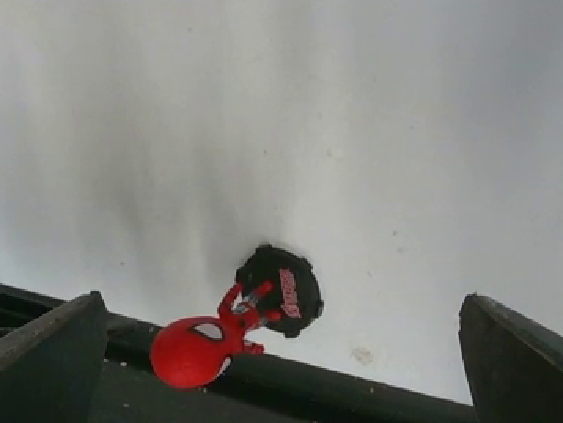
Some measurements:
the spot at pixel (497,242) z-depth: 11.8 in.
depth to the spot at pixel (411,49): 11.6 in.
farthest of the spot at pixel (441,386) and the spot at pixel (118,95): The spot at pixel (118,95).
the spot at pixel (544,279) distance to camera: 11.6 in.
